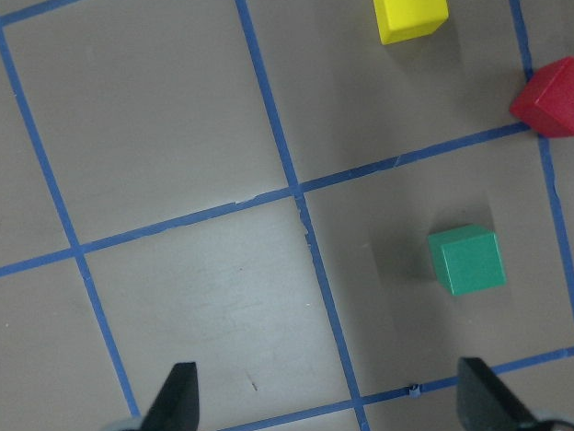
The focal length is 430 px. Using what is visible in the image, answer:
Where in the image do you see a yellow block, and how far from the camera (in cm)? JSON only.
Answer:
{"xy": [412, 16], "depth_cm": 35.0}

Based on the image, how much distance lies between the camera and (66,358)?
0.47 metres

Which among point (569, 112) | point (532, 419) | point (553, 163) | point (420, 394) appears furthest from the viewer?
point (420, 394)

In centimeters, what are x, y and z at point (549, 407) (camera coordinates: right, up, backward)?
(27.5, -20.1, -44.2)

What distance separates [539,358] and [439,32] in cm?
34.1

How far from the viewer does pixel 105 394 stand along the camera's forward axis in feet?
1.54

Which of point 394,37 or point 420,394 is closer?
point 394,37

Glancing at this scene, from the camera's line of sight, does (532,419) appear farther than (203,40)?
No

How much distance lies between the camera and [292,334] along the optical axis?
447mm

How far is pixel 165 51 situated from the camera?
1.357 feet

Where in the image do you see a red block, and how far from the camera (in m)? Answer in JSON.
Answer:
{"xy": [549, 99], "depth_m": 0.354}

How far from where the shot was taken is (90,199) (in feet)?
1.44

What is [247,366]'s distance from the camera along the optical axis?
45.6cm

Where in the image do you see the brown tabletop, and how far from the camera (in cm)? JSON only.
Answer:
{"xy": [168, 131], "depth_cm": 42.4}

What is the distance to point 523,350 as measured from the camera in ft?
1.43

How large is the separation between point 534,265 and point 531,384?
127 mm

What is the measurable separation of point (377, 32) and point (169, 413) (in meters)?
0.38

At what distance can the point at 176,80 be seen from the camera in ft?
1.37

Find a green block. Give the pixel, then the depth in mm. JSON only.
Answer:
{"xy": [468, 261], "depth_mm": 377}

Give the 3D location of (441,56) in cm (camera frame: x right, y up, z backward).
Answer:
(14.6, 14.9, -39.9)

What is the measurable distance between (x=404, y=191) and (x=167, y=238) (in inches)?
9.60
